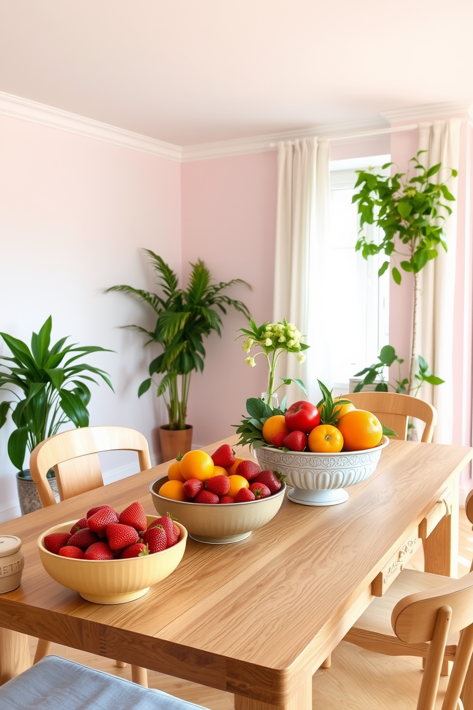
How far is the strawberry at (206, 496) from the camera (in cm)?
130.4
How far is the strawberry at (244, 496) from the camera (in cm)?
131.2
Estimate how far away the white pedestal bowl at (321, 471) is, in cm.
157.7
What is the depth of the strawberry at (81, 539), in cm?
110.1
